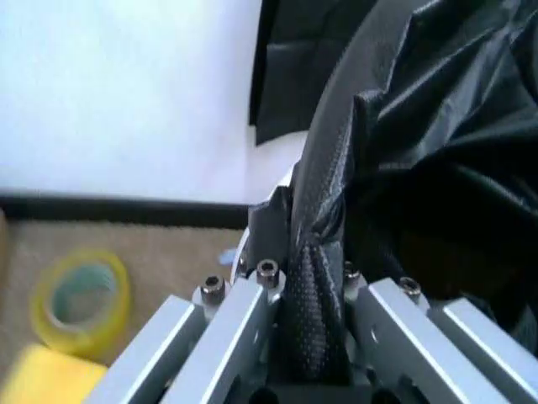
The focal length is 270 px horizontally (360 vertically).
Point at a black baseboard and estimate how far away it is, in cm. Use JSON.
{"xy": [19, 208], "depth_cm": 45.4}
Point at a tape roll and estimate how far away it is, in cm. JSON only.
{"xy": [85, 271], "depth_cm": 42.6}
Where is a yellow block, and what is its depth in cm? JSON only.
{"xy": [45, 376], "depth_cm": 34.3}
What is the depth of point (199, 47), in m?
0.377
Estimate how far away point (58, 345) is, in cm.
36.2
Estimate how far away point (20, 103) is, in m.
0.369
